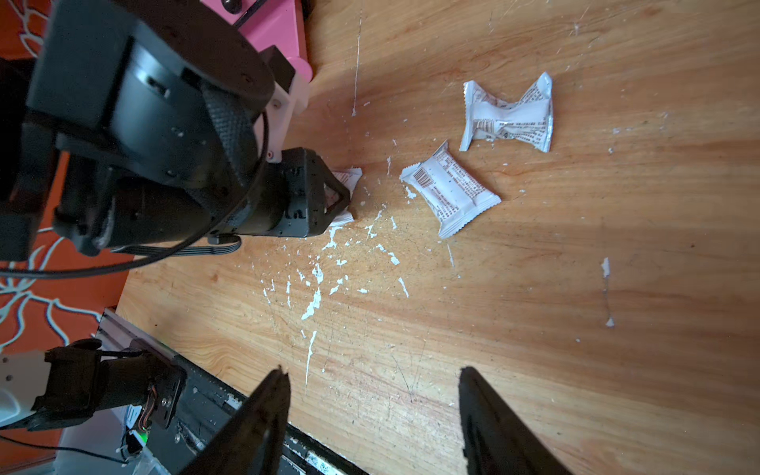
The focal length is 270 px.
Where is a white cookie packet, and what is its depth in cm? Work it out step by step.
Position in the image: (457, 198)
Opposite edges: (429, 158), (471, 220)
Size in pixels = √((471 − 429)² + (220 − 158)²) = 75 px
Real size ≈ 6.8 cm
Depth = focal length × real size / size in pixels = 270 × 6.8 / 75 = 24.5 cm
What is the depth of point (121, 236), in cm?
14.6
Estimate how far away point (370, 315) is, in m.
0.259
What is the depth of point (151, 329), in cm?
46.5
